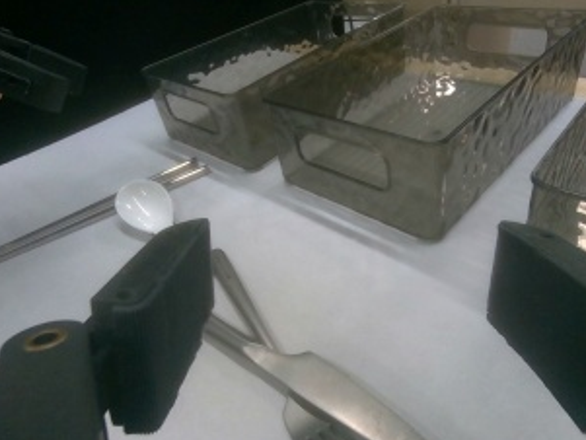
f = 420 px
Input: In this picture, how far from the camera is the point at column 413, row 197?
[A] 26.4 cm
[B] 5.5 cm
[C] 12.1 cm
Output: A
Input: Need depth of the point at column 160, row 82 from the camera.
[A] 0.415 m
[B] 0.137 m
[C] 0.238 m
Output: A
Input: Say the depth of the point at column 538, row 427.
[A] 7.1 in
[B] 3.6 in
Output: A
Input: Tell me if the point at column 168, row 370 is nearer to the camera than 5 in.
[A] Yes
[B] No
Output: A
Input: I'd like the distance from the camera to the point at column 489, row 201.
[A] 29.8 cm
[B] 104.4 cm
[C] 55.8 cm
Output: A
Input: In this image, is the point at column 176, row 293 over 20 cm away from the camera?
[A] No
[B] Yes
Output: A
